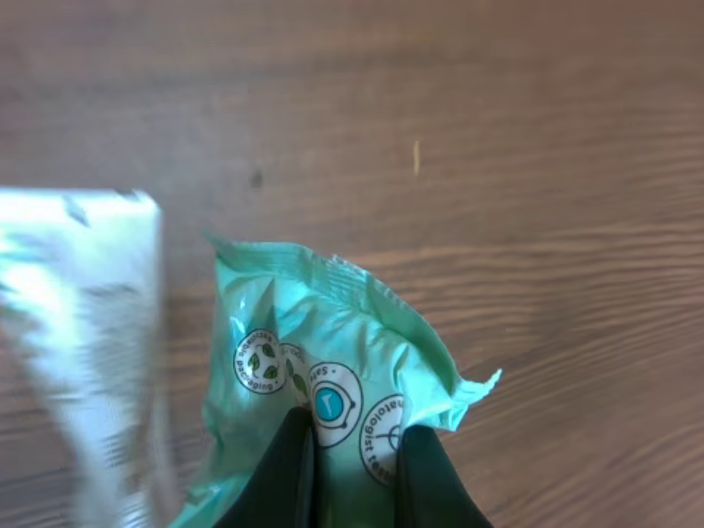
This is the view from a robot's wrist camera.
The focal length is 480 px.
Of point x=367, y=458 and point x=22, y=264, nearest the camera position is point x=367, y=458.
Of point x=534, y=487 and point x=338, y=382, nearest the camera position is point x=338, y=382.
Of point x=580, y=323 and point x=311, y=497, nearest the camera position is point x=311, y=497.
From where the picture was taken, point x=429, y=407 is about 8 centimetres away.
From point x=338, y=382 to point x=22, y=264 it is 18 centimetres.
The direct distance between point x=534, y=487 and point x=311, y=497 works out to 29 centimetres.
